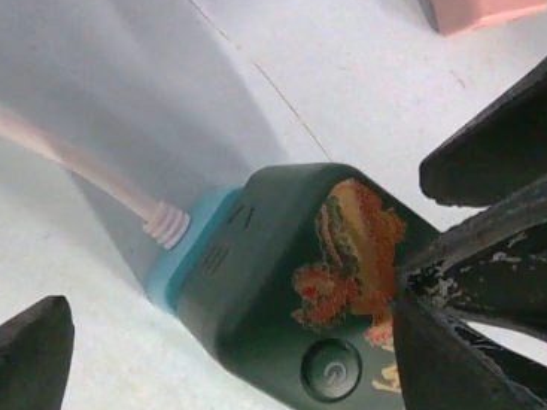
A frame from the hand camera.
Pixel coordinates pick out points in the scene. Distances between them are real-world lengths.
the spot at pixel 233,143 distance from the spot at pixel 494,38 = 12.5 centimetres
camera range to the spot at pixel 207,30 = 23.5 centimetres
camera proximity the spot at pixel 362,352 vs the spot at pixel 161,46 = the spot at pixel 362,352
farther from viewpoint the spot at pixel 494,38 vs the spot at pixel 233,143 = the spot at pixel 494,38
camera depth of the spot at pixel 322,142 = 24.9 centimetres
